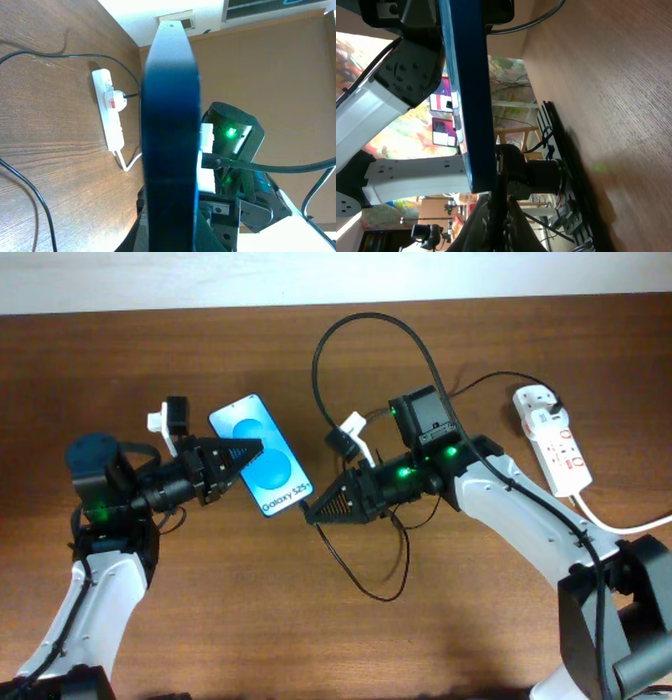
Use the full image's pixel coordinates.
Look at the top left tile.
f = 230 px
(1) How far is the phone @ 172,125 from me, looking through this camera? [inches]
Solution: 2.0in
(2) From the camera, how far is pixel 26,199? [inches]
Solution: 12.7in
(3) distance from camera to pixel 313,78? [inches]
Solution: 35.0in
